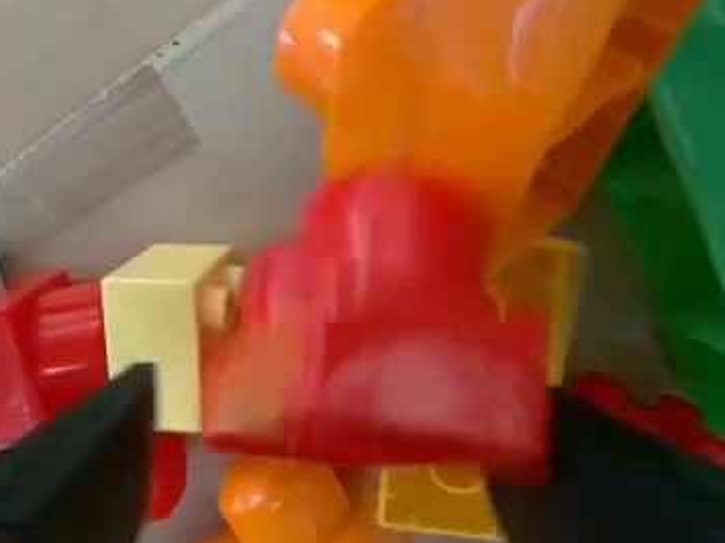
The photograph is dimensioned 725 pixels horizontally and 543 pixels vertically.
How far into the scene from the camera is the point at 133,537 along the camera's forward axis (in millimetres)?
88

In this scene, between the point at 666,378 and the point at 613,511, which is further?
the point at 666,378

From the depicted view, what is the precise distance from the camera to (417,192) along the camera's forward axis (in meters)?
0.081

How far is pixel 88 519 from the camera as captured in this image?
0.232 feet

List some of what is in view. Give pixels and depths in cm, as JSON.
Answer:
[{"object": "yellow brick", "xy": [172, 309], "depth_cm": 12.5}, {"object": "red brick", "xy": [384, 329], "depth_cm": 7.6}]

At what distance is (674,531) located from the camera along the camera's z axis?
65 mm

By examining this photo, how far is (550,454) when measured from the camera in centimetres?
8.4

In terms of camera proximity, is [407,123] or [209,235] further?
[209,235]

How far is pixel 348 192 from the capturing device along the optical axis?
0.271 feet

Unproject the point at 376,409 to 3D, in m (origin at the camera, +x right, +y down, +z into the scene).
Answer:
(0.001, 0.015, 0.075)

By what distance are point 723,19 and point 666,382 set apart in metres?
0.082

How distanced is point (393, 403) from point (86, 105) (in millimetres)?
114

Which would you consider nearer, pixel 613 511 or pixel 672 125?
pixel 613 511

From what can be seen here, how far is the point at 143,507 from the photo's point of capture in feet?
0.302

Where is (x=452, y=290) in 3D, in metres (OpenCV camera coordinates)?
(0.010, 0.002, 0.079)

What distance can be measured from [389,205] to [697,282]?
9.2 centimetres

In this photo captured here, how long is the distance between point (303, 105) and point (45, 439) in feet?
0.321

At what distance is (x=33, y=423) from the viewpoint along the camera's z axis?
0.132m
